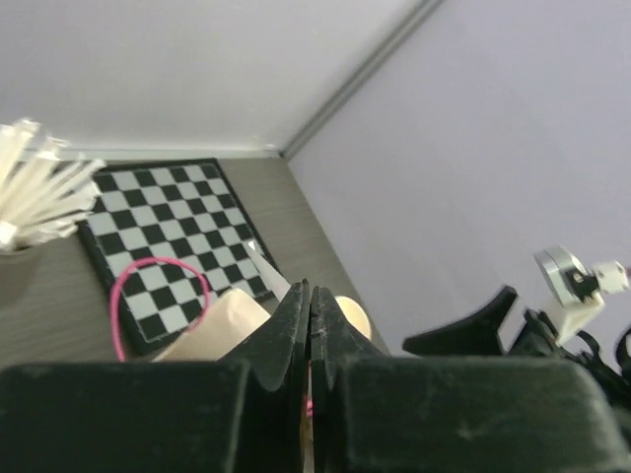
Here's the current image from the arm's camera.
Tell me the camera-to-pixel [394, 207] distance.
94.4 centimetres
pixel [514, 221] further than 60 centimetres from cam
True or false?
True
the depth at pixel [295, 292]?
13.3 centimetres
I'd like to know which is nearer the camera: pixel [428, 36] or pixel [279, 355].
Pixel [279, 355]
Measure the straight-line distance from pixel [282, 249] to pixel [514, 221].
46.0 centimetres
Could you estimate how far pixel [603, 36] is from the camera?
68.2 centimetres
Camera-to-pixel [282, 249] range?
90.8 centimetres
